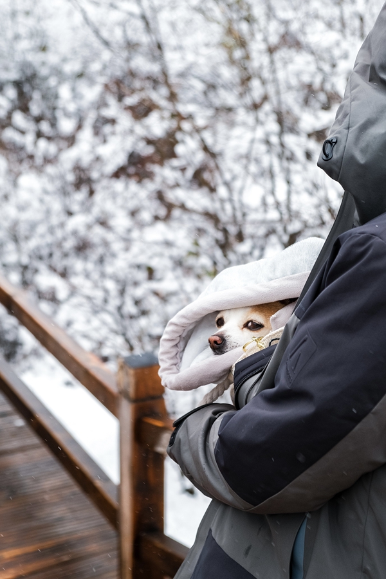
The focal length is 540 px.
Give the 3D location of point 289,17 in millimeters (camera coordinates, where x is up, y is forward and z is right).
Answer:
(2108, 4215, 746)

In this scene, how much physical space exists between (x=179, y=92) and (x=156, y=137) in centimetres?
46

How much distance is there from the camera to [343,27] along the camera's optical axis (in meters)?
3.98

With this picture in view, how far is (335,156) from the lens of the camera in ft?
2.70

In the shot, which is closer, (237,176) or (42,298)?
(237,176)

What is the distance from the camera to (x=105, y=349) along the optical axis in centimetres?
546

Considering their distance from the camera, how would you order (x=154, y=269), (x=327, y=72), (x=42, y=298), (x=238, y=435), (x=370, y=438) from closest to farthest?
1. (x=370, y=438)
2. (x=238, y=435)
3. (x=327, y=72)
4. (x=154, y=269)
5. (x=42, y=298)

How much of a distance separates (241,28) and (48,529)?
3.92 meters

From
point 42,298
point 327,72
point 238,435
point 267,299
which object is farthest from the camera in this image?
point 42,298

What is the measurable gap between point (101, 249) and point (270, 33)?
2675 mm

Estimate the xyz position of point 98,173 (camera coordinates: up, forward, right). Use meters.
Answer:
(1.24, 5.79, -1.00)

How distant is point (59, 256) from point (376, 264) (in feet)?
18.8

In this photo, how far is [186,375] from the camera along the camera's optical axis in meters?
1.22

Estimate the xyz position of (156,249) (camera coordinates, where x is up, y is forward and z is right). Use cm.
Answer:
(39, 527, -35)

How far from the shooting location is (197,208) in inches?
196

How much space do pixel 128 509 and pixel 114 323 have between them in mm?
3570

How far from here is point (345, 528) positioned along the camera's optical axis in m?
0.81

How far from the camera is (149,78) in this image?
5.12 metres

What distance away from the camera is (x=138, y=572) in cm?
196

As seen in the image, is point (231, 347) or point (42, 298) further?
point (42, 298)

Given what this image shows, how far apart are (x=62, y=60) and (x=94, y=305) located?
111 inches

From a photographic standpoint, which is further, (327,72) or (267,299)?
(327,72)

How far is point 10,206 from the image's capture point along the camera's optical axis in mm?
6457
